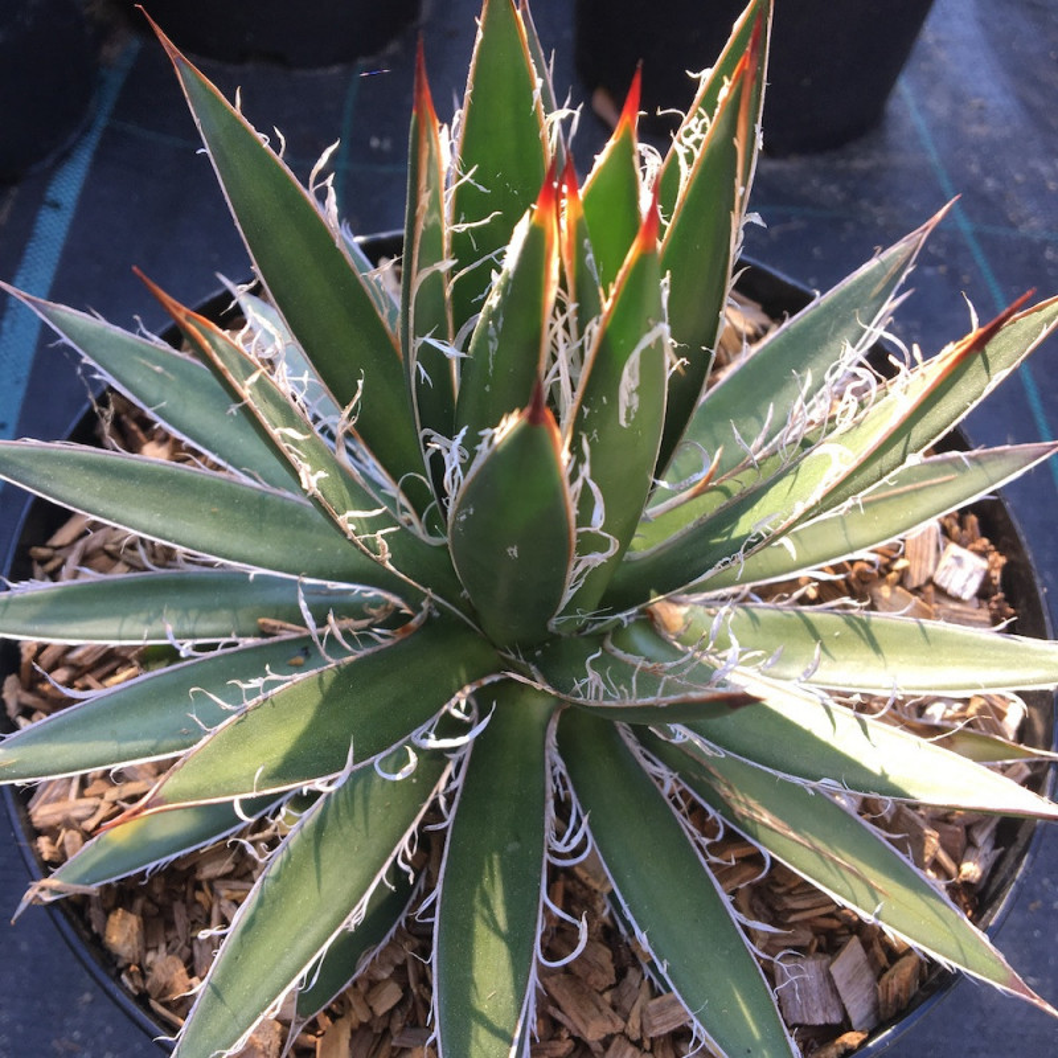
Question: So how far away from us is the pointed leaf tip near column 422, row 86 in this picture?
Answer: Approx. 31.2 cm.

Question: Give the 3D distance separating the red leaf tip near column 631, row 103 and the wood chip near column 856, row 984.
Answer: Approx. 24.5 cm.

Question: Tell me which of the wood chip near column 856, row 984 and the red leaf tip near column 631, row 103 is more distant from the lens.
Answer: The wood chip.

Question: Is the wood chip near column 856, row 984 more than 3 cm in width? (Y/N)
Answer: N.

